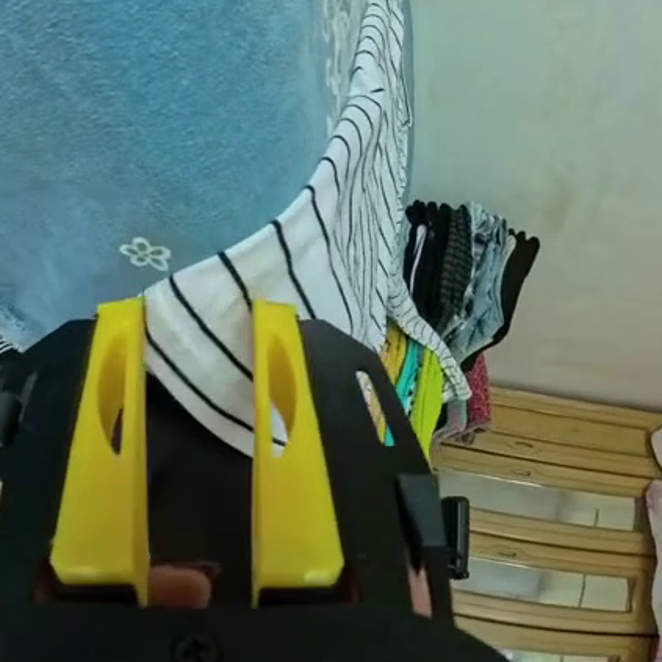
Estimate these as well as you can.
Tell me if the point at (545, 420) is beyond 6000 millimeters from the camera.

No

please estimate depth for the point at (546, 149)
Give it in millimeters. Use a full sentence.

In this image, the depth of the point at (546, 149) is roughly 1432 millimeters.

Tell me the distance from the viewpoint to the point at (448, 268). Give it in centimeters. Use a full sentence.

Looking through the camera, the point at (448, 268) is about 148.3 centimeters away.

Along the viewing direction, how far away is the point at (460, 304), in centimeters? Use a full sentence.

The distance between the lens and the point at (460, 304) is 143.0 centimeters.

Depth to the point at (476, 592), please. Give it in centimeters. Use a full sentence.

In camera coordinates, the point at (476, 592) has a depth of 218.8 centimeters.

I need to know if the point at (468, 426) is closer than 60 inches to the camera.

No

